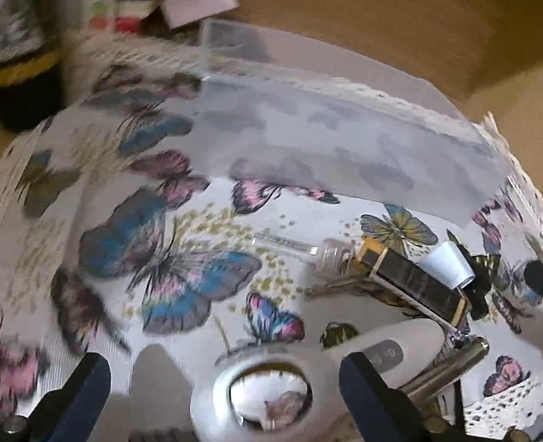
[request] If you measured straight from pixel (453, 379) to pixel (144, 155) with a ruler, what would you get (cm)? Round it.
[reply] 24
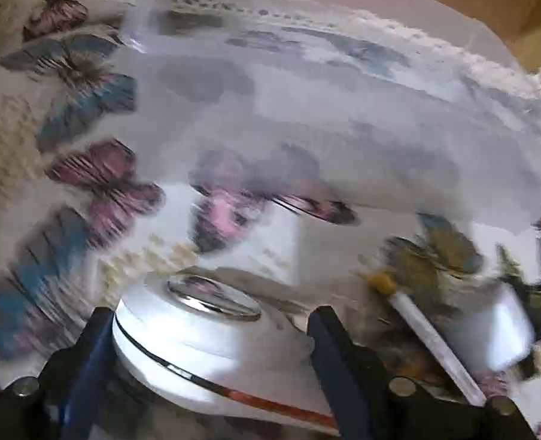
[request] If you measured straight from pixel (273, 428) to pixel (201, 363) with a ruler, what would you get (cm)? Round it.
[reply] 5
